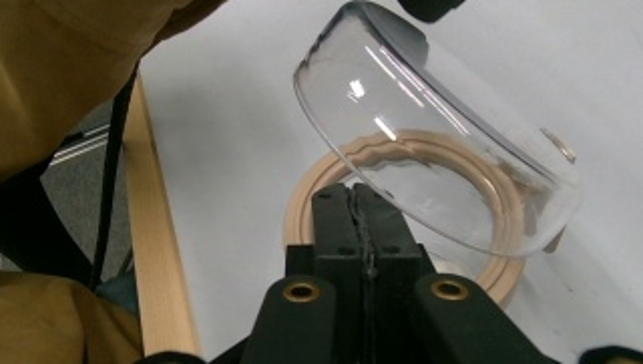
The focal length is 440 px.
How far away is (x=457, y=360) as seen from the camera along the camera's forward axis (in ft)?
0.177

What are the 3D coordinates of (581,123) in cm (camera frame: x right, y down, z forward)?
(15.6, -3.5, 26.5)

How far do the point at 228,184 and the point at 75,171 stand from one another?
1115mm

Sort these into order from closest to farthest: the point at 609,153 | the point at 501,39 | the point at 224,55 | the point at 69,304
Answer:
the point at 609,153 → the point at 69,304 → the point at 501,39 → the point at 224,55

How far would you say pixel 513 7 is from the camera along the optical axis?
0.337m

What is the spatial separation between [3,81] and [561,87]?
1.067ft

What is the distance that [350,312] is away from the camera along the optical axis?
0.077m

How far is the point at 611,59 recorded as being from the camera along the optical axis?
290 mm

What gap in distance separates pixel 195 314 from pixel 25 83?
149mm

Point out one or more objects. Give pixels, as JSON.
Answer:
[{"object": "tan ring", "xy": [509, 272]}, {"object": "clear round bowl", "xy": [431, 139]}]

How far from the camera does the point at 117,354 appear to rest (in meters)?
0.270

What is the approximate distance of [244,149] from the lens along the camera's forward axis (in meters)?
0.301

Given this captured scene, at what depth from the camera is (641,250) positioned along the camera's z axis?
0.216 metres

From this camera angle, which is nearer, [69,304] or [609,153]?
[609,153]

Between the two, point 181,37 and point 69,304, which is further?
point 181,37

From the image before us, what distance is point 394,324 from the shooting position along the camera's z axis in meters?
0.075

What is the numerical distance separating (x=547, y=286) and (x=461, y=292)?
173mm

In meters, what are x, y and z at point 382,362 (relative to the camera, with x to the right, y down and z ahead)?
(0.011, 0.031, 0.075)
